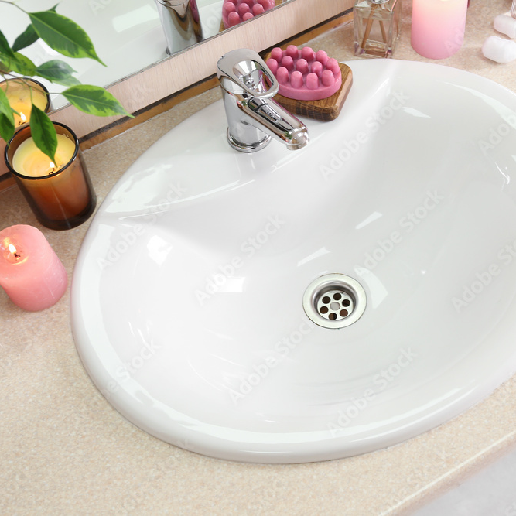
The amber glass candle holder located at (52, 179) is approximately 6.8 centimeters in width.
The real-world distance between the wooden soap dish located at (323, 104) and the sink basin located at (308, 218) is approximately 13.1 centimeters.
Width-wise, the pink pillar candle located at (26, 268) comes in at 6.0 centimeters.
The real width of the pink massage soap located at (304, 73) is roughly 5.6 centimeters.
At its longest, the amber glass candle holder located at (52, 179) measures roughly 11.1 centimeters.
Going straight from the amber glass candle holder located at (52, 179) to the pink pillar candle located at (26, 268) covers 9.1 centimeters.
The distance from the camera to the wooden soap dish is 100.6 centimeters.
